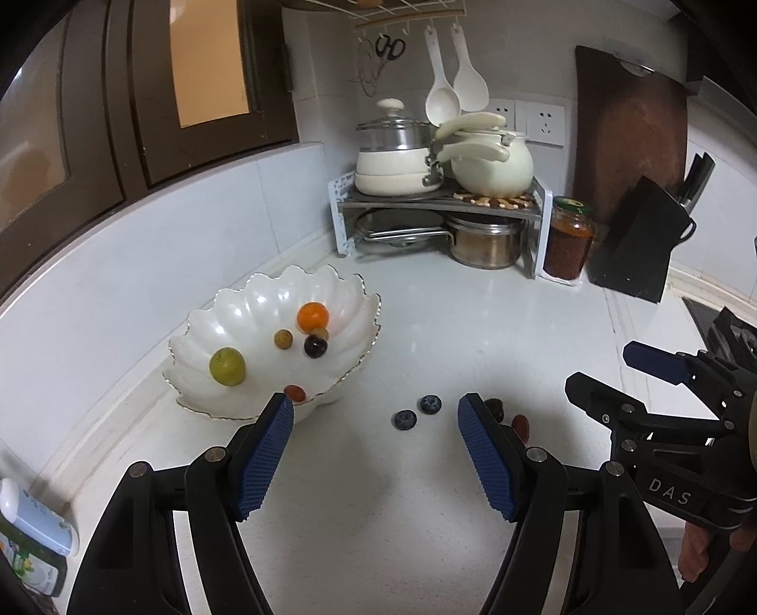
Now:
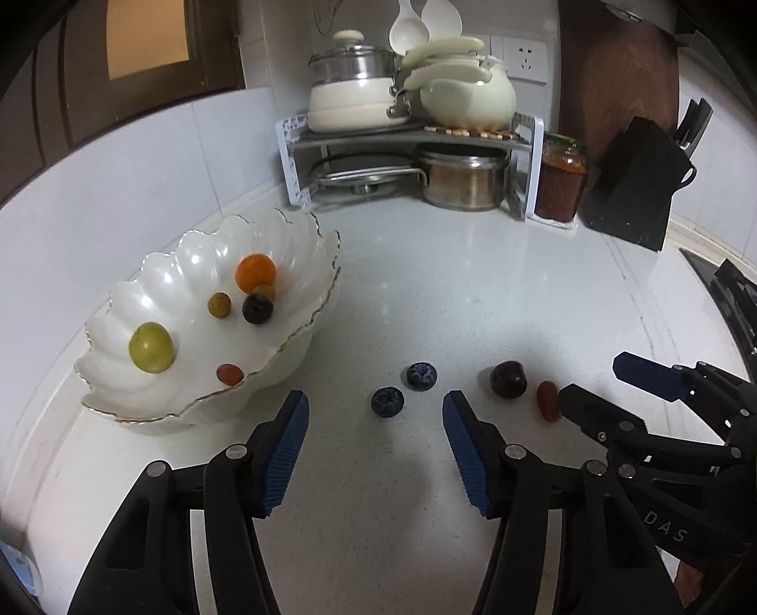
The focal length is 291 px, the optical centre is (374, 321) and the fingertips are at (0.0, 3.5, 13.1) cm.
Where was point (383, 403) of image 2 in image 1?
[402, 420]
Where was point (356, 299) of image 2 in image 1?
[390, 337]
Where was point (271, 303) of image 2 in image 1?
[325, 341]
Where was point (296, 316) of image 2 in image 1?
[346, 355]
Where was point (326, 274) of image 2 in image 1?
[369, 326]
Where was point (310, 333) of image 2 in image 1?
[358, 369]
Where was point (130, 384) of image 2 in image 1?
[210, 392]
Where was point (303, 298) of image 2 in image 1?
[351, 341]
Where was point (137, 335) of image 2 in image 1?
[217, 356]
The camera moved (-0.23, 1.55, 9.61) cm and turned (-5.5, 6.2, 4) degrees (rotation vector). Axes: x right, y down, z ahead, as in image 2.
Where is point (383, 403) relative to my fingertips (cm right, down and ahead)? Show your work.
In image 1: (402, 420)
Lens distortion: too large to triangulate
Depth by eye ≈ 19.1 cm
Right of the camera ≈ 0.6 cm
Down from the camera ≈ 5.6 cm
Offset = (right, down, depth) - fingertips = (0.6, 5.6, 19.1) - (0.0, 3.5, 13.1) = (0.6, 2.1, 6.0) cm
Would closing now pinch that exact spot? no
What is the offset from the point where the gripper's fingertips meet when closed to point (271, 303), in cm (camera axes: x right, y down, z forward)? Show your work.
In image 1: (325, 341)
Lens distortion: too large to triangulate
Depth by eye ≈ 26.1 cm
Right of the camera ≈ -9.7 cm
Down from the camera ≈ -1.7 cm
Offset = (right, down, depth) - fingertips = (-9.7, -1.7, 26.1) - (0.0, 3.5, 13.1) = (-9.7, -5.2, 13.0) cm
Would closing now pinch that exact spot? no
